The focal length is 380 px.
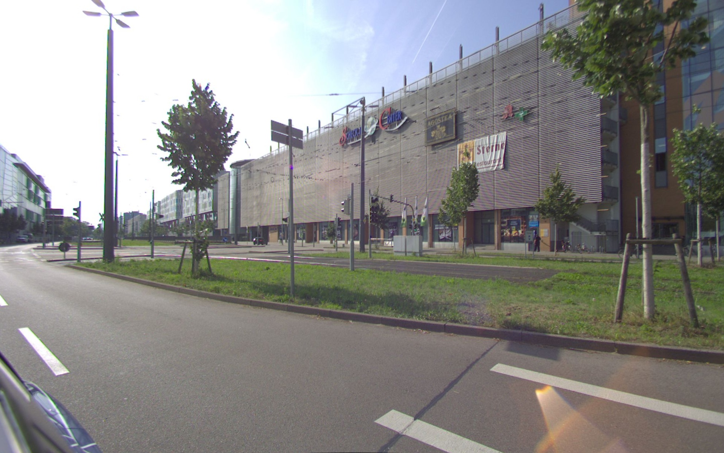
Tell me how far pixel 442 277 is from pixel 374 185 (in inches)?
1988

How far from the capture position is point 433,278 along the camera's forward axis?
12141 mm

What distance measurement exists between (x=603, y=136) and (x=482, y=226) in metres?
16.1

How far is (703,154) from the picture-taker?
15548mm

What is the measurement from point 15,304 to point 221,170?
638 centimetres

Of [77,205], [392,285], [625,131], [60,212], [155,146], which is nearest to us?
[392,285]

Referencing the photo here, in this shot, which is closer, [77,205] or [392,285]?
[392,285]

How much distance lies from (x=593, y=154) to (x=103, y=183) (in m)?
38.6

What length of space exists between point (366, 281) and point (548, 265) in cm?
1044

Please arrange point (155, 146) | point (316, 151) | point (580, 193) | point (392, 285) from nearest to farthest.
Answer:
point (392, 285) → point (155, 146) → point (580, 193) → point (316, 151)

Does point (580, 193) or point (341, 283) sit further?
point (580, 193)

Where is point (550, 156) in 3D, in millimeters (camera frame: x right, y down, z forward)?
(19564, -6728, 37901)

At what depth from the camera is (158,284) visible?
33.2 ft

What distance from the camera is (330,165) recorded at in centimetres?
7399

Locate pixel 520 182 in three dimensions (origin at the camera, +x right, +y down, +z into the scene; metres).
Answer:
(17.92, -4.57, 41.02)

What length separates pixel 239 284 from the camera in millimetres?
9993

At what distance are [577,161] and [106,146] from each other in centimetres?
3815

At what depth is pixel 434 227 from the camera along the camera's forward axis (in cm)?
5150

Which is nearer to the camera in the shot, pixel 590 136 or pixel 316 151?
pixel 590 136

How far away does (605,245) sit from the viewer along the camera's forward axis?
36.9 meters

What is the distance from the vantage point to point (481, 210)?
44500mm

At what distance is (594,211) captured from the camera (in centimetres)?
3641

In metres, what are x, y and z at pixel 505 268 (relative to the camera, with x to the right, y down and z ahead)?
(6.82, 1.91, 17.21)
